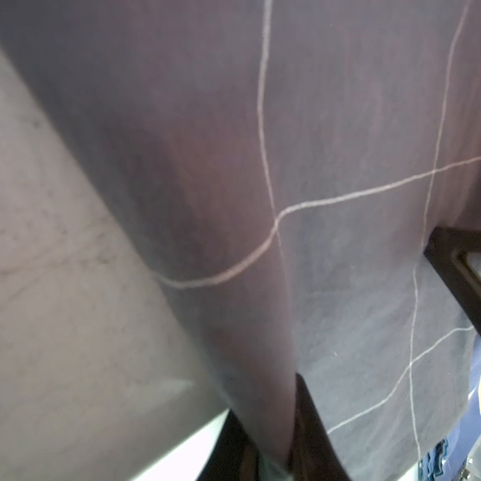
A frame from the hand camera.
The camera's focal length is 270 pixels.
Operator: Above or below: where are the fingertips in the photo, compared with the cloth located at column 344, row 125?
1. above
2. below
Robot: 2
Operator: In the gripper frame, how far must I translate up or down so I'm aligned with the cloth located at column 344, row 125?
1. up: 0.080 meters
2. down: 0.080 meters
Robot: 1
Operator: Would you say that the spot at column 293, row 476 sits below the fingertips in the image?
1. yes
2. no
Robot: 1
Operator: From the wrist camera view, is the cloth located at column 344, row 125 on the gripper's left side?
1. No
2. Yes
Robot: 1
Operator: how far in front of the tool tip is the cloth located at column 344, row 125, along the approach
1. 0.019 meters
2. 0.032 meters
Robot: 1
